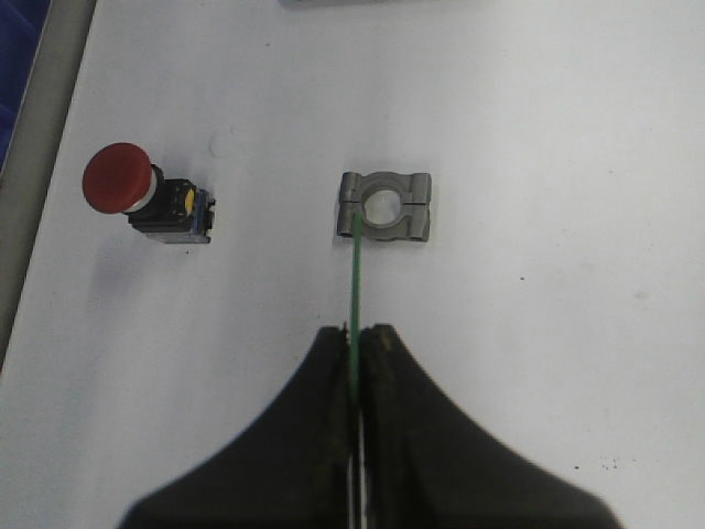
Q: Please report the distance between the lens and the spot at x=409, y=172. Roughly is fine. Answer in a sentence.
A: I'd say 31 cm.
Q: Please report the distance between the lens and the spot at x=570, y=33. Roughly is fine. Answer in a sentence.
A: I'd say 32 cm.
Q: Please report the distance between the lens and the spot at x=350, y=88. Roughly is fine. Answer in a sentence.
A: I'd say 34 cm.
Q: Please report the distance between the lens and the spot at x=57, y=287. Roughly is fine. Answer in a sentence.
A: I'd say 34 cm.
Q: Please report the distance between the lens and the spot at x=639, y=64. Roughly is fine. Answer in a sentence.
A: I'd say 30 cm.
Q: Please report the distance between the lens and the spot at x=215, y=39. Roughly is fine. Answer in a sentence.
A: I'd say 37 cm.
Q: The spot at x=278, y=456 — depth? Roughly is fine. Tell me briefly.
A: 7 cm from the camera.
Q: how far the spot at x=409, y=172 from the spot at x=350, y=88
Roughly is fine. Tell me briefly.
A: Somewhere around 7 cm.
